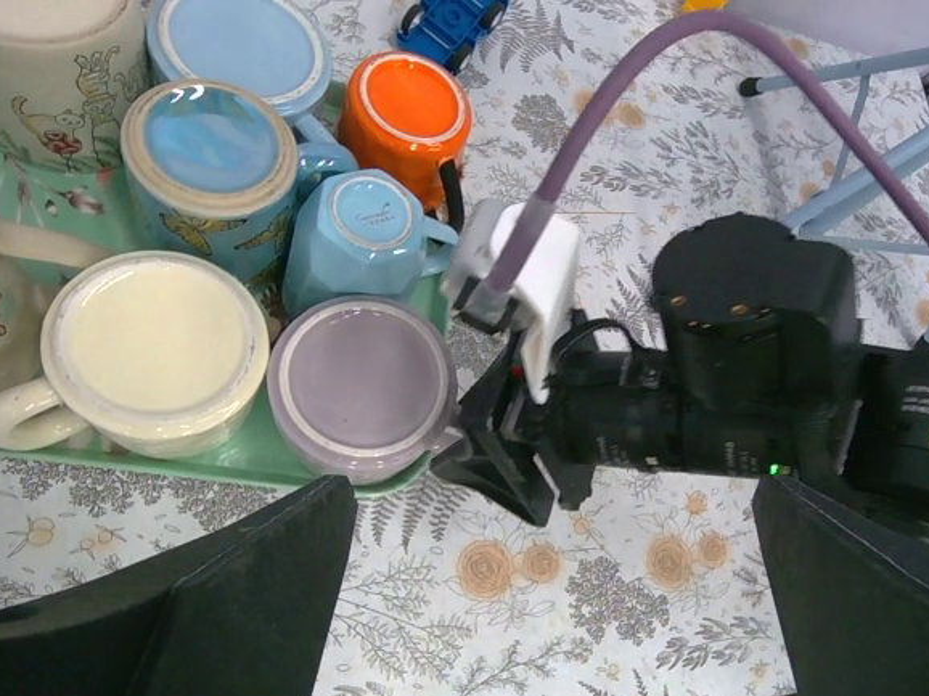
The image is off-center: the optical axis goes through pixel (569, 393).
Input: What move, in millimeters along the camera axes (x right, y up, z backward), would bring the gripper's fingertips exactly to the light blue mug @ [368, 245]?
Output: -108, 100, -230
